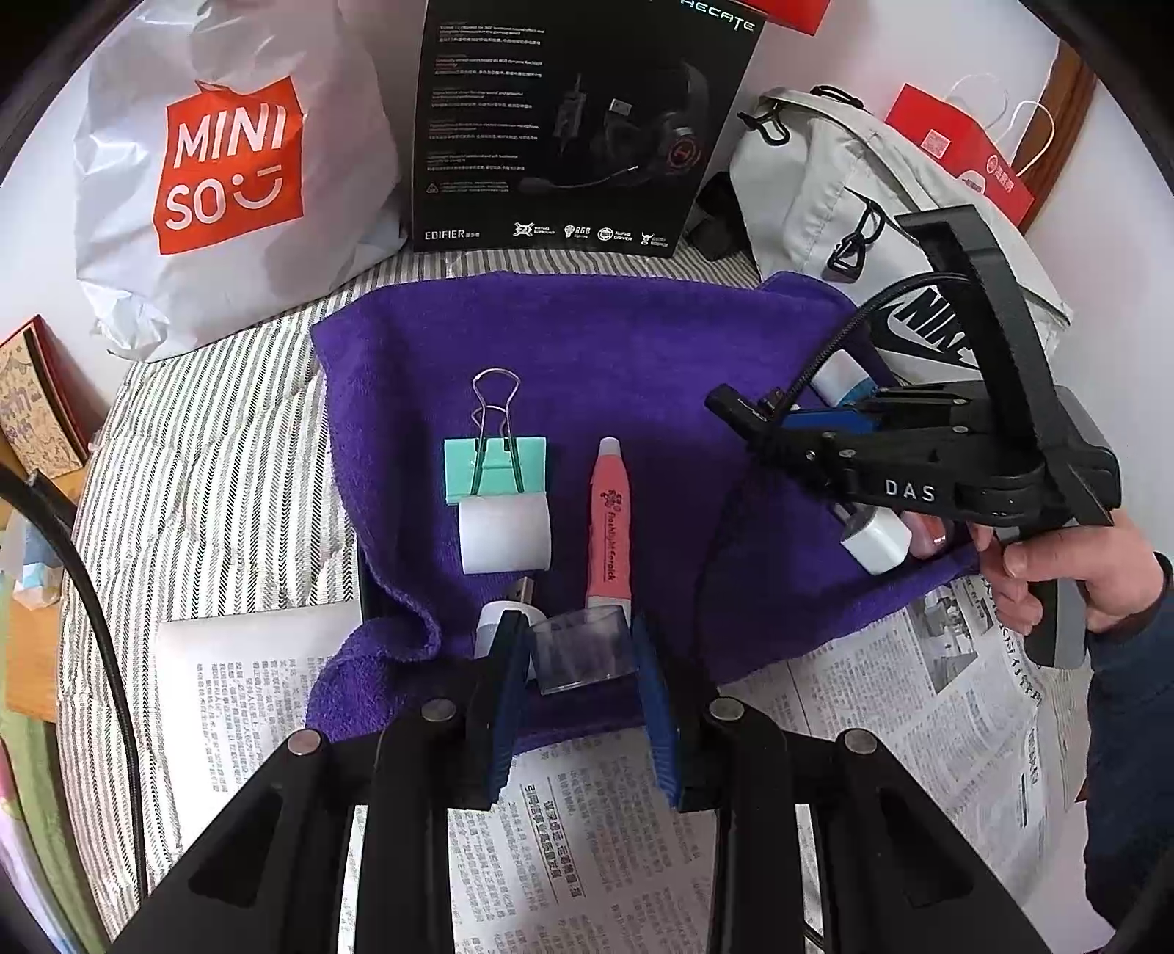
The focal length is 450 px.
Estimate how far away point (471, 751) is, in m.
0.070
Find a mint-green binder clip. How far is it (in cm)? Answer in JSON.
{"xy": [483, 465], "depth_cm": 17.6}
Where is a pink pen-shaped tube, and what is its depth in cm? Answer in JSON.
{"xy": [609, 544], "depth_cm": 17.2}
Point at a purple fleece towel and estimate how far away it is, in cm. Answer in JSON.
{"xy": [625, 359], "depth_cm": 24.2}
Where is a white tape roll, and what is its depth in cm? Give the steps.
Pixel: (503, 531)
Opposite edges: (459, 536), (551, 531)
Apparent size = sqrt((551 - 459)^2 + (536 - 531)^2) = 92 px
Actual size: about 3.1 cm
Distance from the camera = focal length * actual size / apparent size = 450 * 3.1 / 92 = 15.2 cm
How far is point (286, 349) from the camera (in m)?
0.214
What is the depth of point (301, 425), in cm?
19.2
